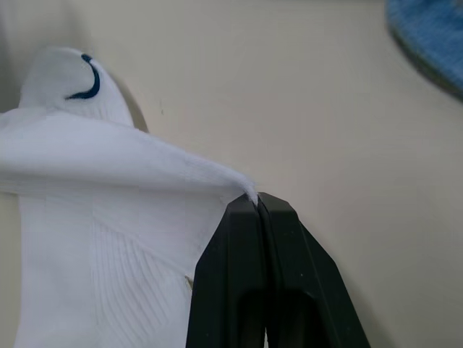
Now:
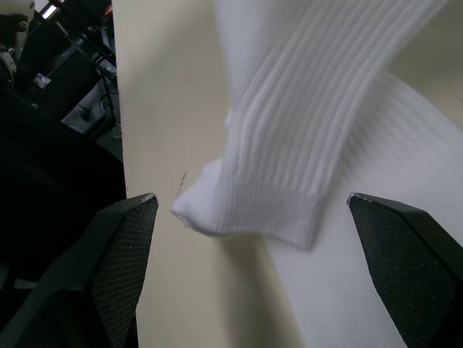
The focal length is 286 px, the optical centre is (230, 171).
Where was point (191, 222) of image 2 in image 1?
out of view
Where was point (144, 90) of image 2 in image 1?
out of view
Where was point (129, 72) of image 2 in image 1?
out of view
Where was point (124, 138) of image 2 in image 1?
out of view
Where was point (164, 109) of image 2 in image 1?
out of view
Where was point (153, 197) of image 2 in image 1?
on the gripper
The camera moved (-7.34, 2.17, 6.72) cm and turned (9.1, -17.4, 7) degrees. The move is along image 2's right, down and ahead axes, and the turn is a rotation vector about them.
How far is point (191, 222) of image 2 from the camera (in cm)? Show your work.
In image 1: out of view, so can't triangulate
Depth: about 12.4 cm
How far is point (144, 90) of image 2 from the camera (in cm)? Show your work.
In image 1: out of view, so can't triangulate
Depth: about 25.1 cm
